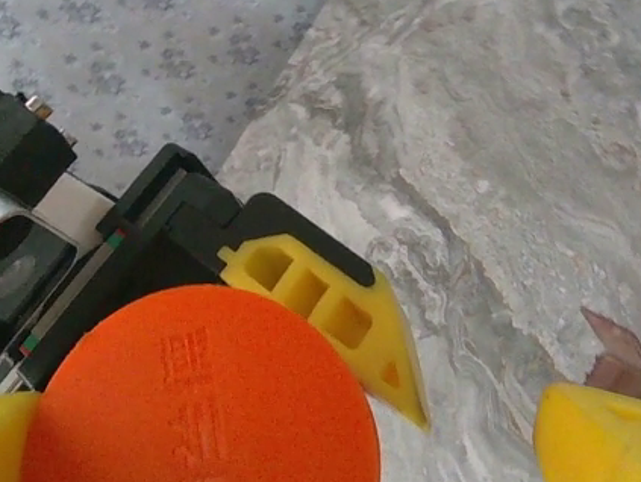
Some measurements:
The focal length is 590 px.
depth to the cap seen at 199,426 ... 8 centimetres
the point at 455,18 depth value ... 51 centimetres
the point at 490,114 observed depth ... 44 centimetres
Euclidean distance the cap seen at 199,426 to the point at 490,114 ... 41 centimetres
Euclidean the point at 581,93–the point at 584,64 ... 2 centimetres
